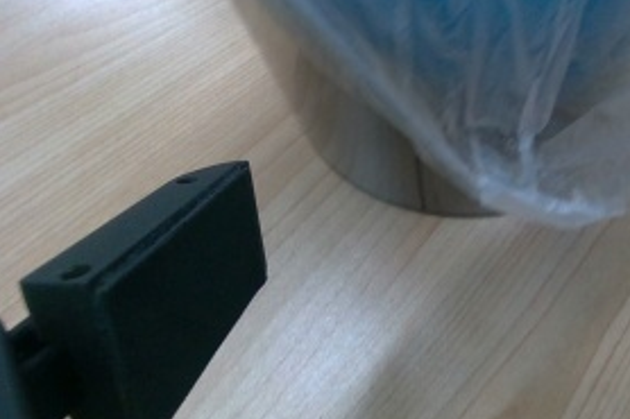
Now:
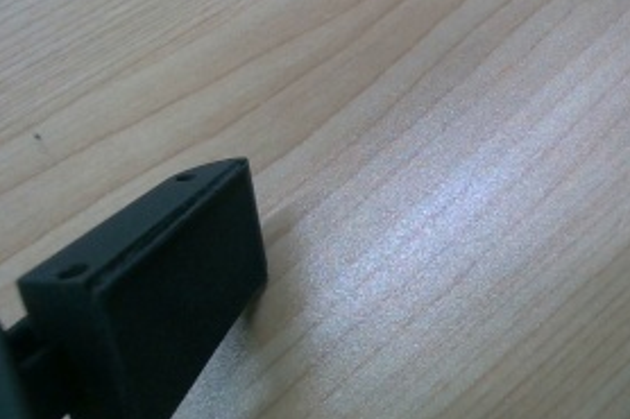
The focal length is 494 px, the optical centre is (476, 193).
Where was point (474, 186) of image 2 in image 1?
[227, 406]
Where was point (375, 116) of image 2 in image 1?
hidden
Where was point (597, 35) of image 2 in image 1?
[321, 263]
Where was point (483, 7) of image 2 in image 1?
hidden
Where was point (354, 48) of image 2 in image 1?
hidden
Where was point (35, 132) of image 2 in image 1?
out of view
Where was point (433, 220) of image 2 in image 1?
out of view
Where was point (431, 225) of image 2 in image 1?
out of view
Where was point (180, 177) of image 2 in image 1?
on the gripper
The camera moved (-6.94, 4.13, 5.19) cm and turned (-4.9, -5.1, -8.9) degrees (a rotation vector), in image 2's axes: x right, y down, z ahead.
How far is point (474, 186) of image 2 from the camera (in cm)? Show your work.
In image 1: (227, 406)
Lens distortion: small
With the camera's turn undone = (227, 406) rotated by (4.9, 5.1, 8.9) degrees = (262, 316)
Parallax in x = 262 - 474 = -212 px
Pixels from centre = 262 - 476 = -214 px
Depth = (focal length × move right - pixels from centre × move ahead) / parallax = (494 × (-6.94) - (-214) × 5.19) / (-212) = (-3428.36 - (-1110.66)) / (-212) = -2317.7 / (-212) = 10.9 cm
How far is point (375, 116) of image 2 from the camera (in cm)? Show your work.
In image 1: hidden, so can't triangulate
Depth ≈ 11.3 cm
